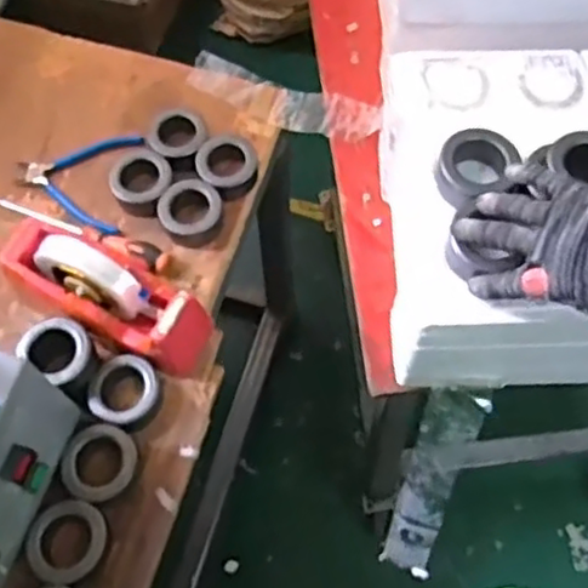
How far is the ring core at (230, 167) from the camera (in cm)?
93.6
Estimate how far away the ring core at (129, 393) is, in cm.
80.1
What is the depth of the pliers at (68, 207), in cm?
94.7
